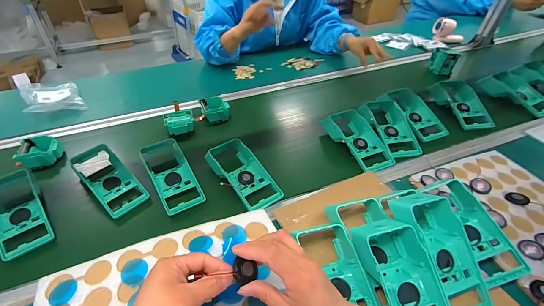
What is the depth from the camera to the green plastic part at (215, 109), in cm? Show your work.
Opposite edges: (213, 96), (219, 123)
Physical size parallel to the image plane ≈ 7.6 cm
Size in the image = √((219 − 213)² + (123 − 96)²) = 28 px
Focal length ≈ 280 px
Depth = focal length × physical size / size in the image = 280 × 7.6 / 28 = 76.0 cm
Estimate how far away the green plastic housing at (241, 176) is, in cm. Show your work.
Opposite edges: (220, 144), (268, 207)
Physical size parallel to the image plane ≈ 16.2 cm
Size in the image = √((268 − 220)² + (207 − 144)²) = 79 px
Depth = focal length × physical size / size in the image = 280 × 16.2 / 79 = 57.4 cm
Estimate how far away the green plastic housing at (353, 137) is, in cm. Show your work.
Opposite edges: (334, 114), (386, 168)
Physical size parallel to the image plane ≈ 17.8 cm
Size in the image = √((386 − 334)² + (168 − 114)²) = 75 px
Depth = focal length × physical size / size in the image = 280 × 17.8 / 75 = 66.5 cm
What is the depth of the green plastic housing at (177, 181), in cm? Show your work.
Opposite edges: (157, 142), (188, 209)
Physical size parallel to the image plane ≈ 15.4 cm
Size in the image = √((188 − 157)² + (209 − 142)²) = 74 px
Depth = focal length × physical size / size in the image = 280 × 15.4 / 74 = 58.3 cm
